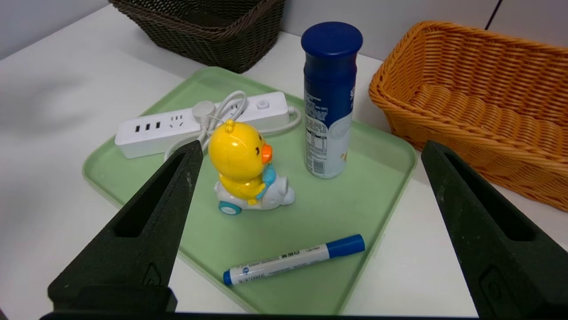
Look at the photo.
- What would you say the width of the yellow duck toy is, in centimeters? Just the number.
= 5.7
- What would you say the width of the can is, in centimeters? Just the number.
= 4.4
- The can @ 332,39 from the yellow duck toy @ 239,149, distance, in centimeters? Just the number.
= 11.9
